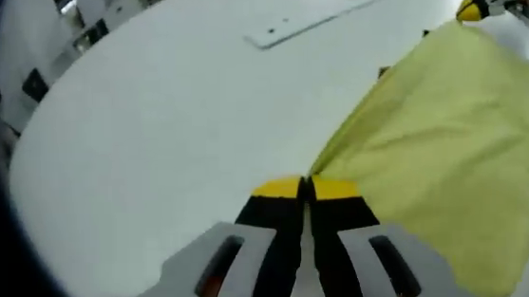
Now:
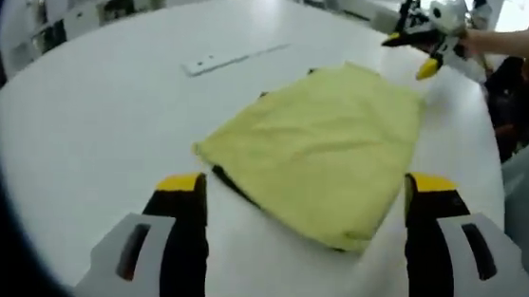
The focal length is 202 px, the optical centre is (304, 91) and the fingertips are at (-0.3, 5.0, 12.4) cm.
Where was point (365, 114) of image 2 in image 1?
[497, 96]
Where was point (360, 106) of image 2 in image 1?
[490, 85]
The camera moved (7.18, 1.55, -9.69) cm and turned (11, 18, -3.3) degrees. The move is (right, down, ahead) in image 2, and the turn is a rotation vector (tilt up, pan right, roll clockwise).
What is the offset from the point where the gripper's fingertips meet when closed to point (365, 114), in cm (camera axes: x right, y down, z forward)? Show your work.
Match in image 1: (497, 96)
Lens distortion: too large to triangulate
Estimated depth ≈ 30.6 cm
Right of the camera ≈ 9.6 cm
Down from the camera ≈ 3.6 cm
Offset = (right, down, depth) - fingertips = (9.6, 3.6, 30.6) - (-0.3, 5.0, 12.4) = (9.9, -1.4, 18.2) cm
Between the fingers? no
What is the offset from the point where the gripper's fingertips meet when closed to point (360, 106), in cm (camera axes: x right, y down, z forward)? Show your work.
Match in image 1: (490, 85)
Lens distortion: too large to triangulate
Estimated depth ≈ 31.9 cm
Right of the camera ≈ 9.1 cm
Down from the camera ≈ 2.5 cm
Offset = (right, down, depth) - fingertips = (9.1, 2.5, 31.9) - (-0.3, 5.0, 12.4) = (9.4, -2.5, 19.5) cm
Between the fingers? no
